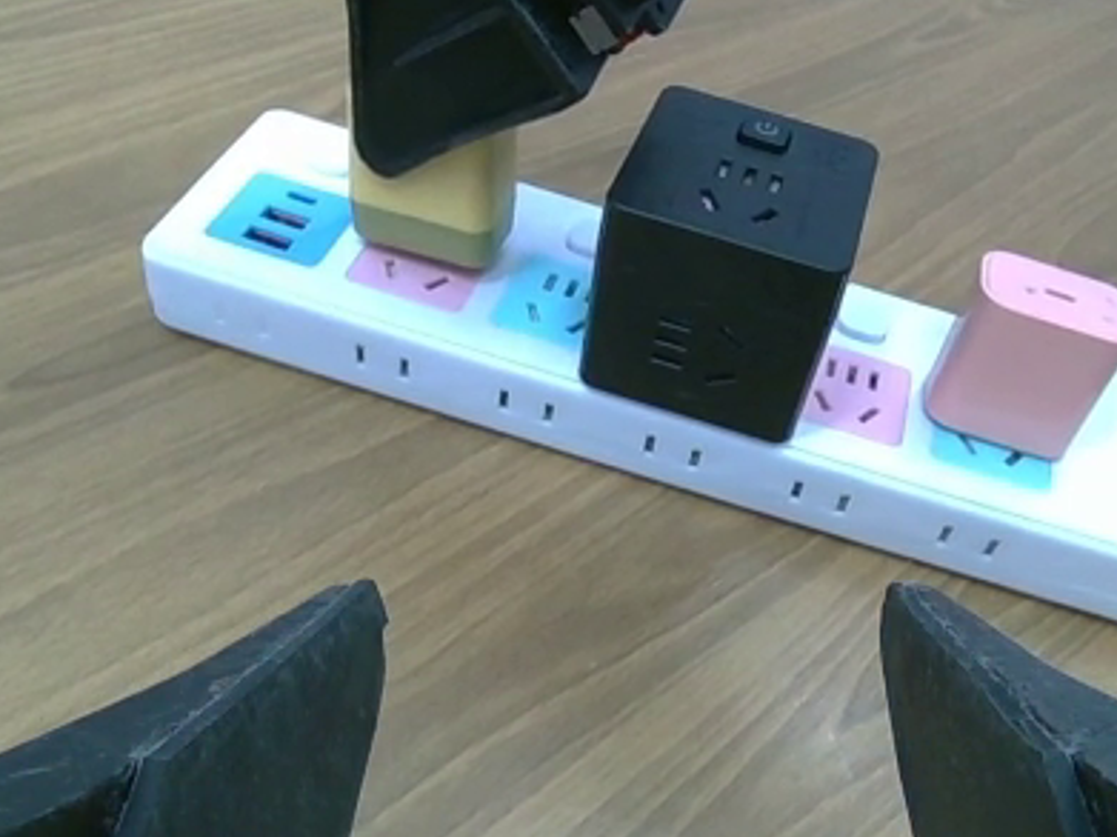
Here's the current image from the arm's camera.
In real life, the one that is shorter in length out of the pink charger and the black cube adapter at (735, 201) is the pink charger.
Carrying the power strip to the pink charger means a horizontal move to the right in the frame.
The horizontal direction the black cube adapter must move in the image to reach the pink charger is right.
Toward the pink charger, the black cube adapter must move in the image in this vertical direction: down.
